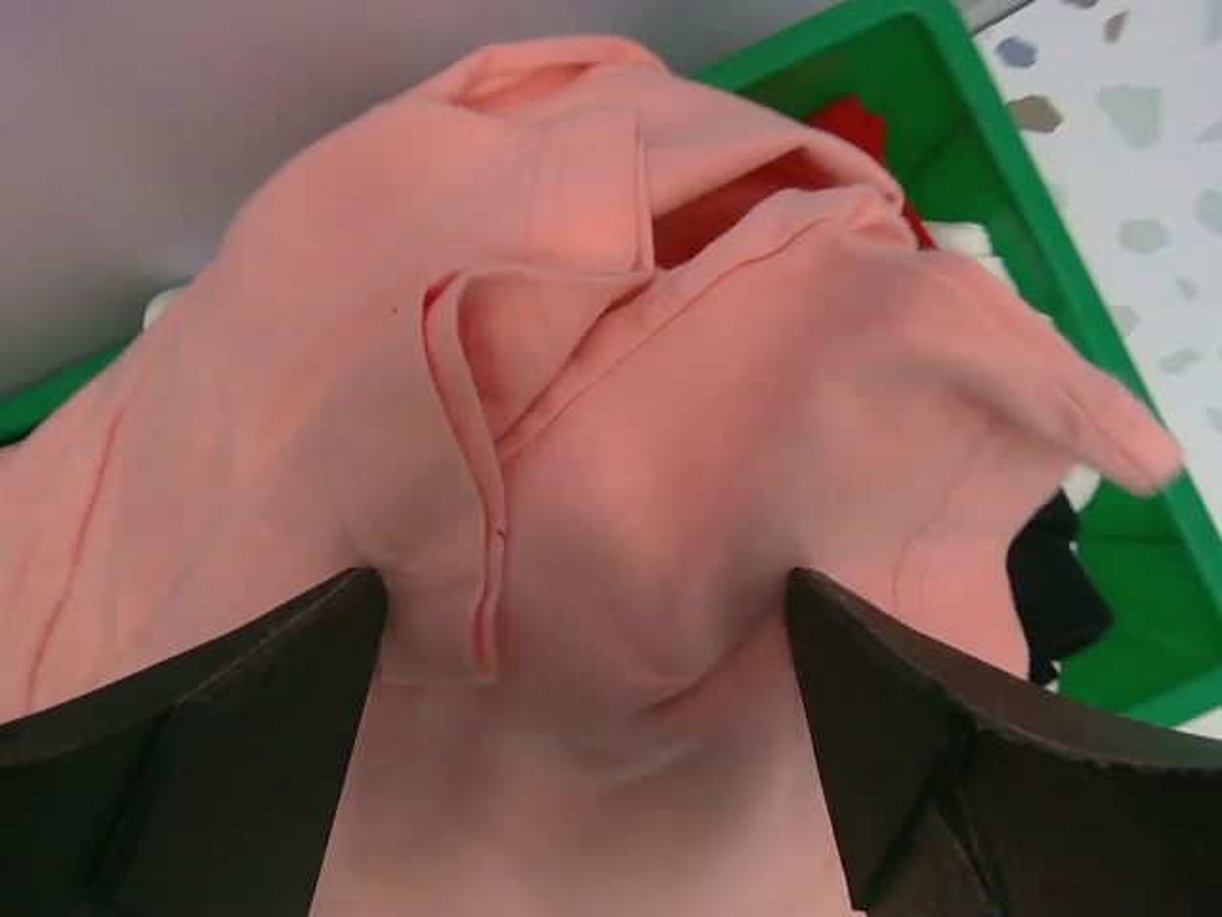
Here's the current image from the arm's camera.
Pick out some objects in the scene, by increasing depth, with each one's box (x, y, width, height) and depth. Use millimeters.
- black cloth: [1006, 491, 109, 193], 173 mm
- green plastic bin: [0, 0, 1222, 726], 248 mm
- red cloth: [808, 96, 128, 152], 270 mm

